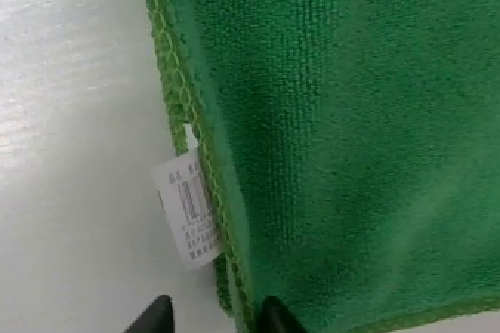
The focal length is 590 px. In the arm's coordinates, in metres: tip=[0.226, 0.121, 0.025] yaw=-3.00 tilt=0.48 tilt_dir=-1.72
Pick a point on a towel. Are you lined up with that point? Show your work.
Towel: at (410, 101)
Where the gripper would land: (213, 281)
Offset right in the image ≈ 0.051 m
Offset up in the image ≈ 0.045 m
Image right, in the arm's axes = (cos(yaw), sin(yaw)) = (cos(-3.00), sin(-3.00)) = (-0.990, -0.141)
Image up, in the arm's axes = (-sin(yaw), cos(yaw)) = (0.141, -0.990)
Move = offset right * image right + offset up * image up = 0.051 * (-0.990, -0.141) + 0.045 * (0.141, -0.990) = (-0.044, -0.052) m
Goal = tip + move = (0.226, 0.121) + (-0.044, -0.052) = (0.182, 0.069) m
Distance to move = sqrt((-0.044)^2 + (-0.052)^2) = 0.068 m
Lined up (within 0.02 m)? 0.068 >= 0.02, so no
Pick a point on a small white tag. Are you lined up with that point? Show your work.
Small white tag: at (190, 212)
Where the gripper would land: (213, 281)
Offset right in the image ≈ -0.007 m
Offset up in the image ≈ 0.023 m
Image right, in the arm's axes = (cos(yaw), sin(yaw)) = (cos(-3.00), sin(-3.00)) = (-0.990, -0.141)
Image up, in the arm's axes = (-sin(yaw), cos(yaw)) = (0.141, -0.990)
Move = offset right * image right + offset up * image up = -0.007 * (-0.990, -0.141) + 0.023 * (0.141, -0.990) = (0.010, -0.022) m
Goal = tip + move = (0.226, 0.121) + (0.010, -0.022) = (0.236, 0.099) m
Distance to move = sqrt(0.010^2 + (-0.022)^2) = 0.024 m
Lined up (within 0.02 m)? 0.024 >= 0.02, so no
